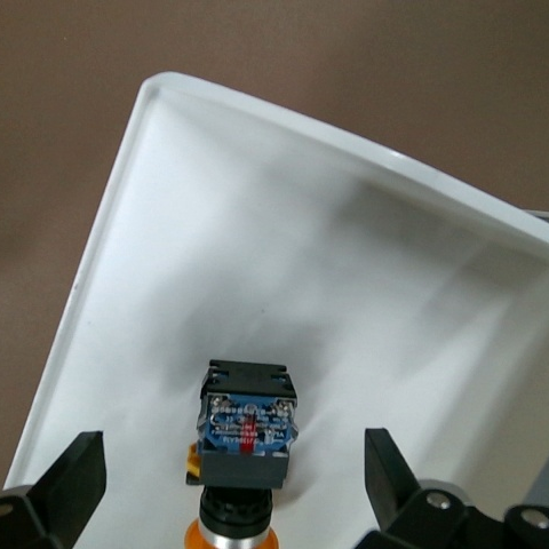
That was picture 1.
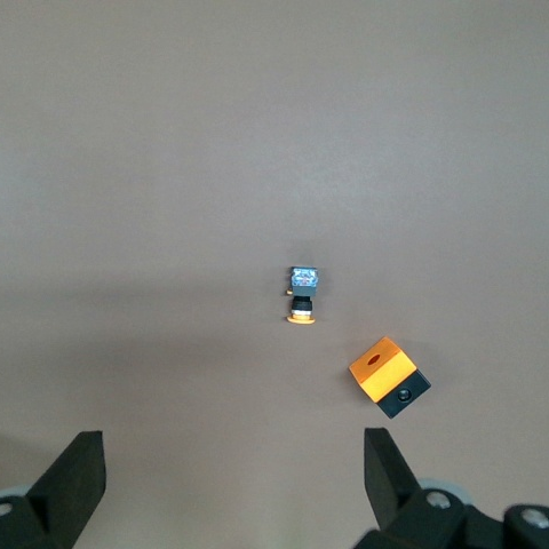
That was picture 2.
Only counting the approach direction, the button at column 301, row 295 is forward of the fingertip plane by 17 in.
